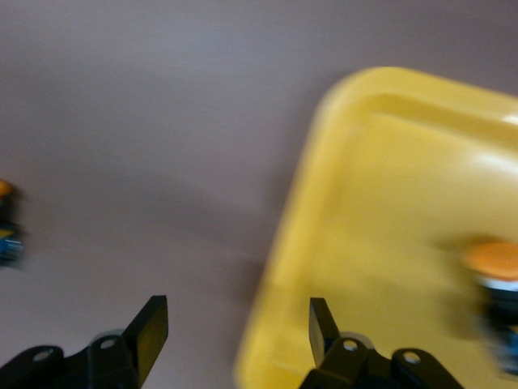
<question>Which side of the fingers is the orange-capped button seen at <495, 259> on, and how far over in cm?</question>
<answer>15.8 cm right</answer>
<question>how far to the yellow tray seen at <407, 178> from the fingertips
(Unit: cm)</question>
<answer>14.0 cm</answer>
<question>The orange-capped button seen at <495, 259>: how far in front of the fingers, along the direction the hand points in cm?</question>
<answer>3.0 cm</answer>
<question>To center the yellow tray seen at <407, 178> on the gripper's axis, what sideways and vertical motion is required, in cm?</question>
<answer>11.1 cm right, 6.5 cm up</answer>
